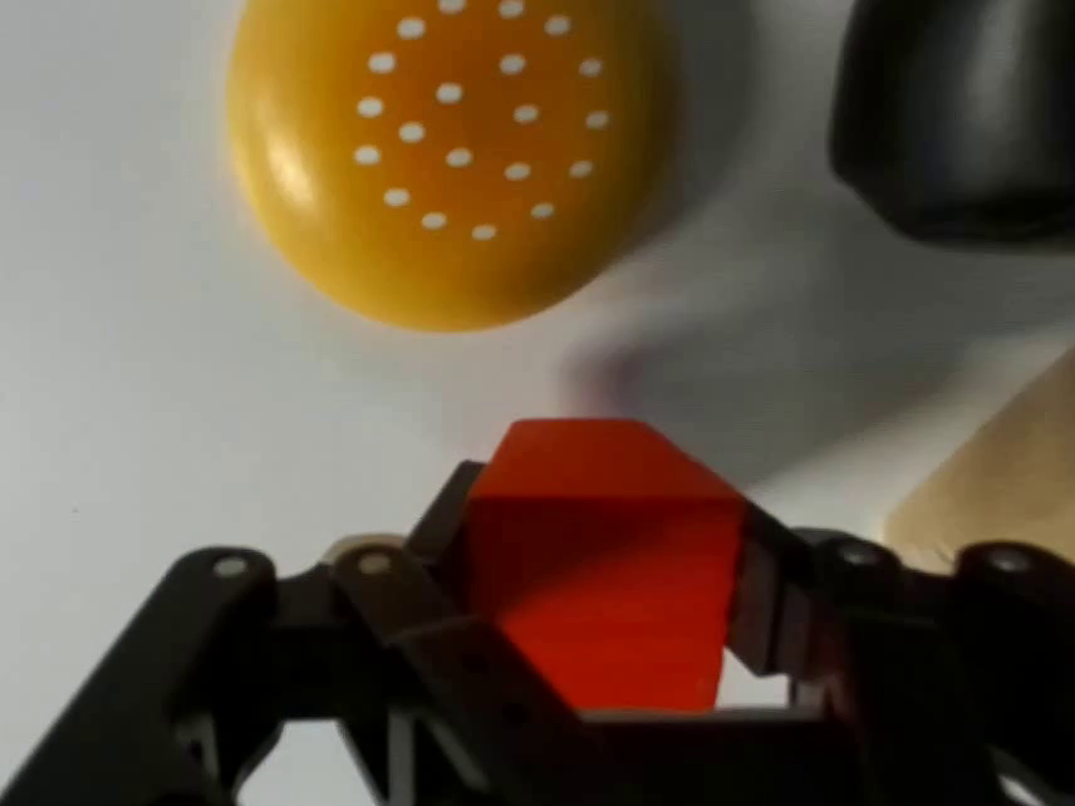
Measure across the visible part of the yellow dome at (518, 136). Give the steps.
Physical size ~ 6.9 cm
Endpoints: (227, 136), (675, 136)
Size in pixels = 675 - 227 = 448 px
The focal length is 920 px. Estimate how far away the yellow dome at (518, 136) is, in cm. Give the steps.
Distance = focal length * physical size / size in pixels = 920 * 6.9 / 448 = 14.2 cm
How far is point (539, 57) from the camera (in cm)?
12.8
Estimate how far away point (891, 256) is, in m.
0.168
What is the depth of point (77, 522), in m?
0.188
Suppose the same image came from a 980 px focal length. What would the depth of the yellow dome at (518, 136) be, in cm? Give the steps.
Distance = focal length * physical size / size in pixels = 980 * 6.9 / 448 = 15.1 cm
